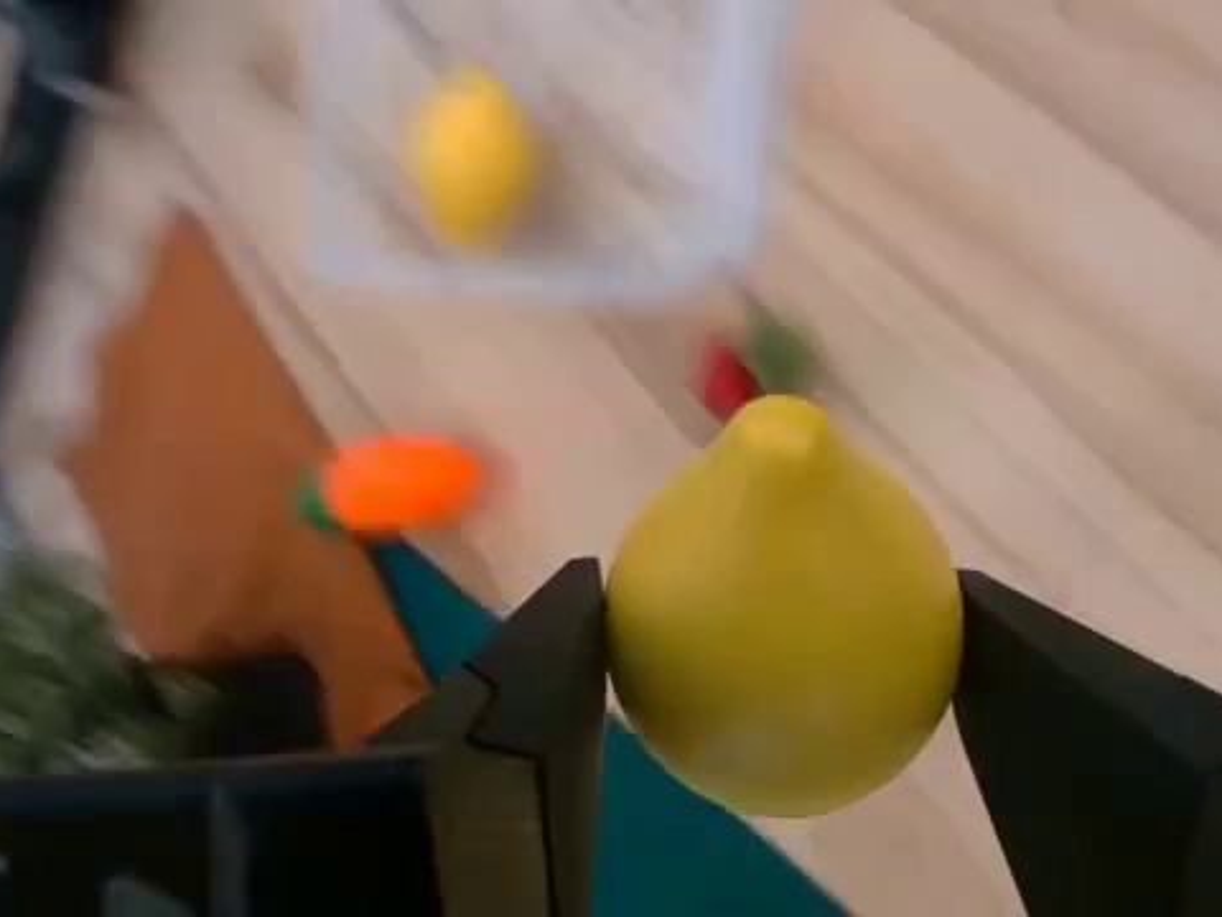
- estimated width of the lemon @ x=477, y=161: 4.7 cm
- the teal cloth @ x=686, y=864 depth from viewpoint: 29.4 cm
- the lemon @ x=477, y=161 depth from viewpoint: 28.7 cm
